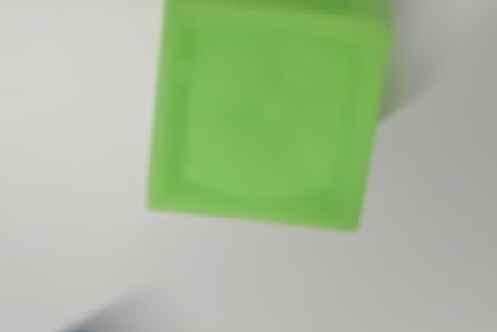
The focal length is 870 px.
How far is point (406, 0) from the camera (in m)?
0.251
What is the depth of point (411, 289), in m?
0.279
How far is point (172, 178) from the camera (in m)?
0.211
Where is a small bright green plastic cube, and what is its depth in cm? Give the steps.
Location: (274, 52)
Edges: (160, 81), (379, 106)
Apparent span = √((379 - 160)² + (106 - 81)²) = 220 px
Physical span ≈ 5.2 cm
Depth = focal length × physical span / apparent span = 870 × 5.2 / 220 = 20.6 cm
